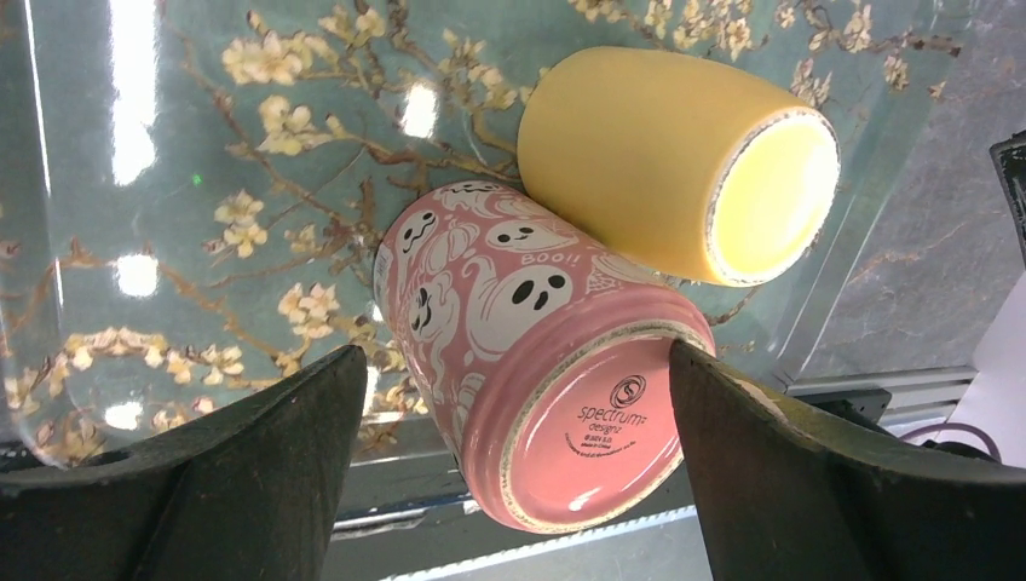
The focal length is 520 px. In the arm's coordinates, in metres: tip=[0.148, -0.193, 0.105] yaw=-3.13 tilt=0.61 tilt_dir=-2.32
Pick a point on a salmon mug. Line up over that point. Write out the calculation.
Salmon mug: pixel (536, 326)
Spot straight below the gripper: (514, 357)
Gap right in the image ~ 0.000 m
Gap up in the image ~ 0.016 m
Image right, in the arm's axes = (cos(yaw), sin(yaw)) = (cos(-3.13), sin(-3.13)) = (-1.000, -0.012)
Image up, in the arm's axes = (-sin(yaw), cos(yaw)) = (0.012, -1.000)
Move = gap right * image right + gap up * image up = 0.000 * (-1.000, -0.012) + 0.016 * (0.012, -1.000) = (0.000, -0.016) m
Target = tip + move = (0.148, -0.193) + (0.000, -0.016) = (0.148, -0.209) m
Length of the move = sqrt(0.000**2 + (-0.016)**2) = 0.016 m
Already lined up (within 0.02 m)? 0.016 < 0.02, so yes
